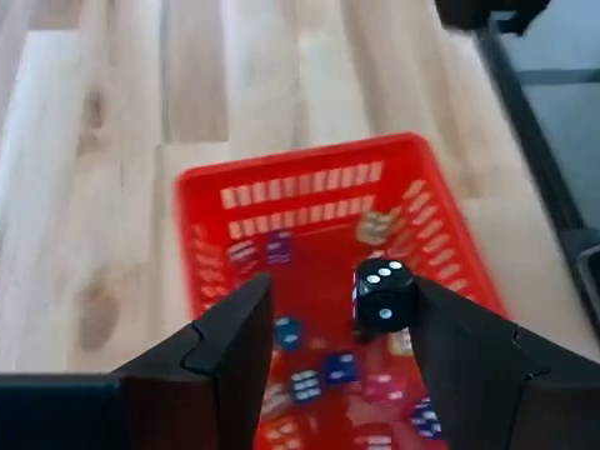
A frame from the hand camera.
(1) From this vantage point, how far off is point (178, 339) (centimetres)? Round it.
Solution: 7 centimetres
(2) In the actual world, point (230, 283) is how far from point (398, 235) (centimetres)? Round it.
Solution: 9 centimetres
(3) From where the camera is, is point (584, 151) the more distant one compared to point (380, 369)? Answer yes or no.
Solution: yes
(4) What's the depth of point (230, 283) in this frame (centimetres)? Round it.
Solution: 20 centimetres
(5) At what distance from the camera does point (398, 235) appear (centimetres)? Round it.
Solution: 21 centimetres
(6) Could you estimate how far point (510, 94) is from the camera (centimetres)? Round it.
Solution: 28 centimetres
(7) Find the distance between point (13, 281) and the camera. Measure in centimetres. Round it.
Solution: 20 centimetres
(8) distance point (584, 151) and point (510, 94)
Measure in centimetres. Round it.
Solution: 138 centimetres
